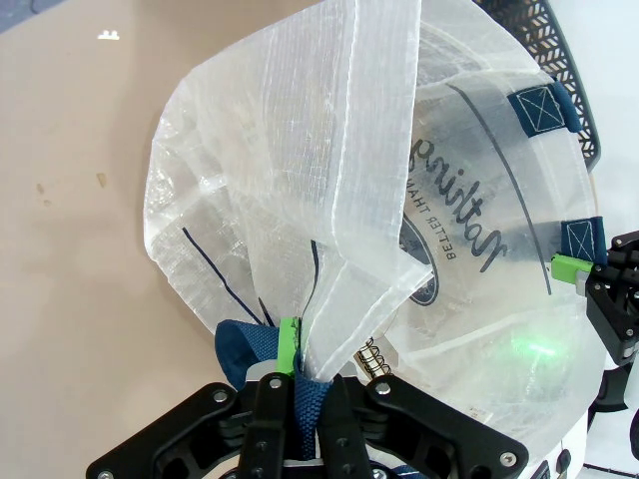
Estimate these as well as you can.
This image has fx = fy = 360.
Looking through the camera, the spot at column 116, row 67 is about 25.4 cm away.
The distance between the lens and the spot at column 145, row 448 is 7.6 cm.
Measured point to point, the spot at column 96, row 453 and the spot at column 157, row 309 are 16.1 cm apart.
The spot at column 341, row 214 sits 11.5 cm from the camera.
